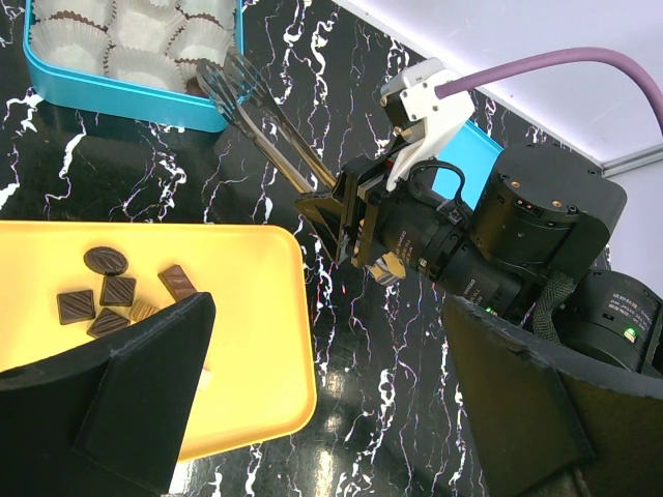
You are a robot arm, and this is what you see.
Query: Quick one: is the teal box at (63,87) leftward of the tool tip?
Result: Yes.
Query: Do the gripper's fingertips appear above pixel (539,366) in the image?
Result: Yes.
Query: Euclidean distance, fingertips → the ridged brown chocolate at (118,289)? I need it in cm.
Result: 27.9 centimeters.
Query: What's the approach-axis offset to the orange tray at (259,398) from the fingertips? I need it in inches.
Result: 2.8 inches.
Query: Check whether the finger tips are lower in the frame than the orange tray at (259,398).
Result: No.
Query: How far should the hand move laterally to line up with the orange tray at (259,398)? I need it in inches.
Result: 2.9 inches to the left.
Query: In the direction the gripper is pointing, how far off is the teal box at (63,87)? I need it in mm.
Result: 252 millimeters.
